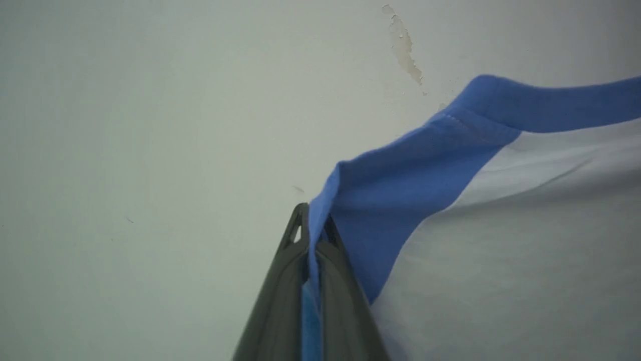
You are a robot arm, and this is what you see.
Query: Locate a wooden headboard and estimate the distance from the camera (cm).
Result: This photo doesn't show any wooden headboard.
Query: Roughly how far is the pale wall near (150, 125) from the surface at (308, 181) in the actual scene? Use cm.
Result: 20.2 cm
